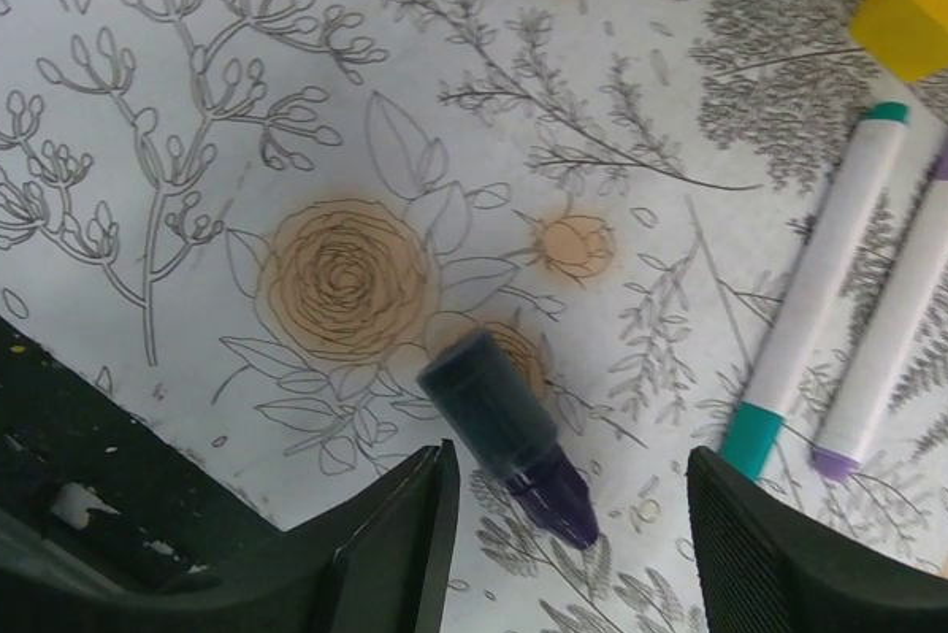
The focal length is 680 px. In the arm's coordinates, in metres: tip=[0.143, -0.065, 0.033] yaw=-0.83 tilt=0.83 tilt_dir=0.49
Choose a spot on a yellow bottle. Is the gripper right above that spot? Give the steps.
Yellow bottle: pixel (926, 18)
Where the gripper would land: (556, 445)
Error right in the picture ≈ 0.096 m
Error up in the picture ≈ 0.106 m
Picture right, in the arm's axes = (cos(yaw), sin(yaw)) = (cos(-0.83), sin(-0.83)) = (0.675, -0.738)
Picture up, in the arm's axes = (-sin(yaw), cos(yaw)) = (0.738, 0.675)
Move = error right · picture right + error up · picture up = 0.096 · (0.675, -0.738) + 0.106 · (0.738, 0.675) = (0.143, 0.001) m
New position = tip + move = (0.143, -0.065) + (0.143, 0.001) = (0.286, -0.064) m
Distance to move = √(0.143² + 0.001²) = 0.143 m
Lined up (within 0.02 m)? 0.143 ≥ 0.02, so no
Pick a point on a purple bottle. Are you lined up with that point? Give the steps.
Purple bottle: pixel (473, 384)
Where the gripper would land: (556, 445)
Error right in the picture ≈ -0.019 m
Error up in the picture ≈ 0.015 m
Picture right, in the arm's axes = (cos(yaw), sin(yaw)) = (cos(-0.83), sin(-0.83)) = (0.675, -0.738)
Picture up, in the arm's axes = (-sin(yaw), cos(yaw)) = (0.738, 0.675)
Move = error right · picture right + error up · picture up = -0.019 · (0.675, -0.738) + 0.015 · (0.738, 0.675) = (-0.002, 0.024) m
New position = tip + move = (0.143, -0.065) + (-0.002, 0.024) = (0.141, -0.041) m
Distance to move = √((-0.002)² + 0.024²) = 0.024 m
Lined up (within 0.02 m)? 0.024 ≥ 0.02, so no
